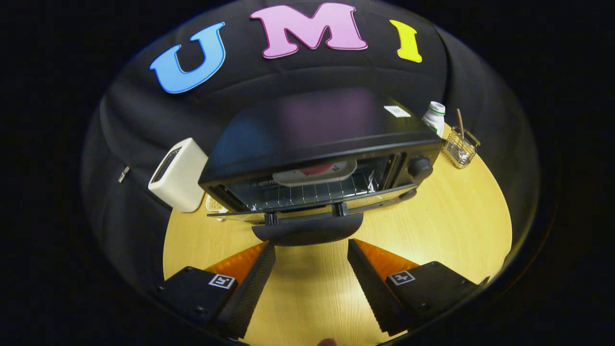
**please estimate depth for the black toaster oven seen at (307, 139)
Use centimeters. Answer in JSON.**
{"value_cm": 16.9}

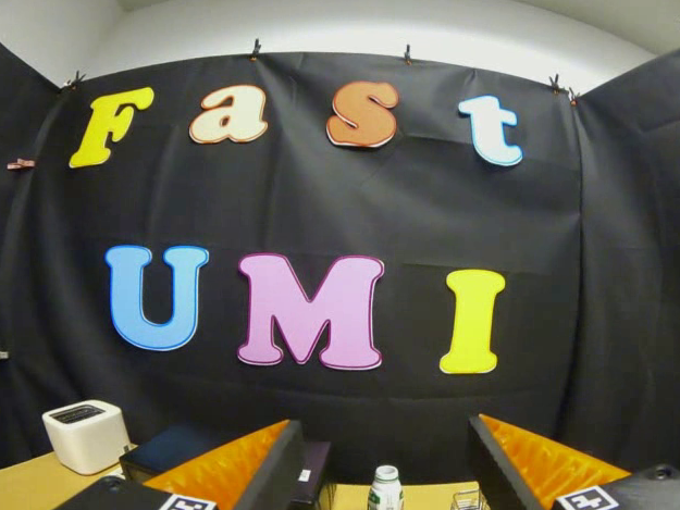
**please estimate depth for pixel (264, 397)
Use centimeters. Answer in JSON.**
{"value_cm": 85.4}

